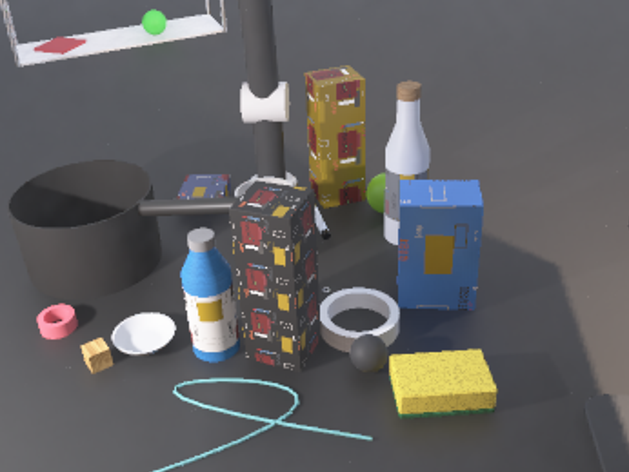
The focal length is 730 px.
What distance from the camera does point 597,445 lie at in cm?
73.0

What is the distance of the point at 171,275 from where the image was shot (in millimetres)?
1017

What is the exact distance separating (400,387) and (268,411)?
0.476 ft

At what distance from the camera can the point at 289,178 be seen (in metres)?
1.171

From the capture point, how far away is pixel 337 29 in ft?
6.427

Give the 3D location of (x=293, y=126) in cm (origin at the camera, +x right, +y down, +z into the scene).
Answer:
(-4.3, -21.7, 143.3)

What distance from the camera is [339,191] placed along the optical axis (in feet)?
3.762

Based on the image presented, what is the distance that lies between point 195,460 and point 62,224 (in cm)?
51.6

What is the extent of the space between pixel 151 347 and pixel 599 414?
0.501 metres

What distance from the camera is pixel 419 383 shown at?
2.539 feet

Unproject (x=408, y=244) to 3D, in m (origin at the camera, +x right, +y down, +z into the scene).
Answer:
(0.111, 0.009, 0.882)

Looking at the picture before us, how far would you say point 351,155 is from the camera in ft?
3.677

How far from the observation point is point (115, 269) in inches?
38.10
